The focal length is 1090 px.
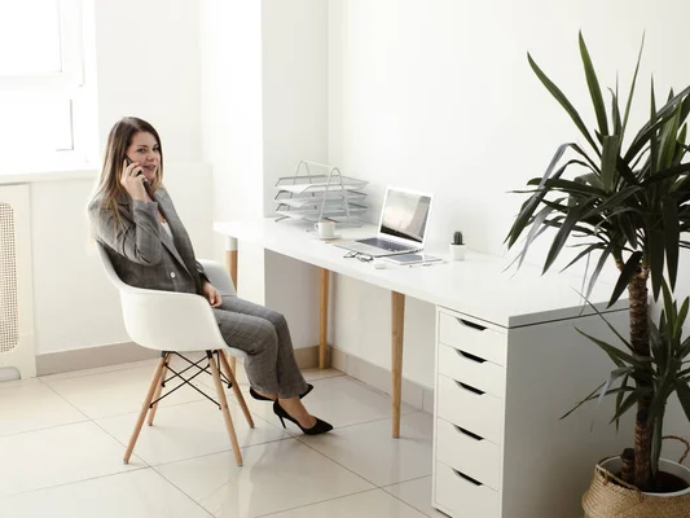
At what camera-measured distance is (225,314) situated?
3825 millimetres

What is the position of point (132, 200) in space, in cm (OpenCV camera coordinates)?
(-72, -20, 371)

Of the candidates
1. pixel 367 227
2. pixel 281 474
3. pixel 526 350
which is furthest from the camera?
pixel 367 227

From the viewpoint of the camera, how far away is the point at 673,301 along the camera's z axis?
3.24m

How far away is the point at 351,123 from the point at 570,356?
1.87 m

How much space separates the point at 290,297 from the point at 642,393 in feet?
7.40

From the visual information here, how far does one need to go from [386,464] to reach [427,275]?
2.33ft

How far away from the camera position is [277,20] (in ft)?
15.3

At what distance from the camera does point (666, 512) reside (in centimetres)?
290

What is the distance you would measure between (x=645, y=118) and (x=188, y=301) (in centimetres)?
158

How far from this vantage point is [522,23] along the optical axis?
372 cm

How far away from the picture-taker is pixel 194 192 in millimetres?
5148

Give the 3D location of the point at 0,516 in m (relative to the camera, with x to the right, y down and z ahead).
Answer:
(-1.07, 0.80, 3.40)

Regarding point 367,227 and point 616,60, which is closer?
point 616,60

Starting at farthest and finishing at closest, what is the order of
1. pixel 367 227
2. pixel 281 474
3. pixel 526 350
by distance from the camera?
pixel 367 227, pixel 281 474, pixel 526 350

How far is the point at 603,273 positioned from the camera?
3511 mm

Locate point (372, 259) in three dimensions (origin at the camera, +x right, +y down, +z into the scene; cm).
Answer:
(10, 0, 387)

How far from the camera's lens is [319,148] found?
192 inches

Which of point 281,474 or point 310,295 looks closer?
point 281,474

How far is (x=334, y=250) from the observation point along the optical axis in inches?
159

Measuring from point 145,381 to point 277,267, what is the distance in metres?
0.76

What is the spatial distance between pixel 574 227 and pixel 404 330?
5.96ft
